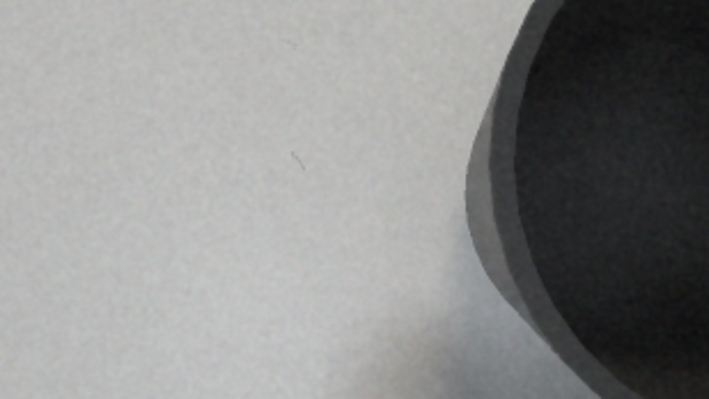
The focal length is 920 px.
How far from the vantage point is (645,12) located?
18.4 centimetres

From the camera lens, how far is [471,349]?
216 millimetres

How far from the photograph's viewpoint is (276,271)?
220 mm

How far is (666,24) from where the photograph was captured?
0.637 feet

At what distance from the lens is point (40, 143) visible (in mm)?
227

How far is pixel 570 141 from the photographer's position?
211mm

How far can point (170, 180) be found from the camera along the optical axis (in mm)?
223

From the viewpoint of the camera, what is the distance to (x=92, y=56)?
0.23 metres
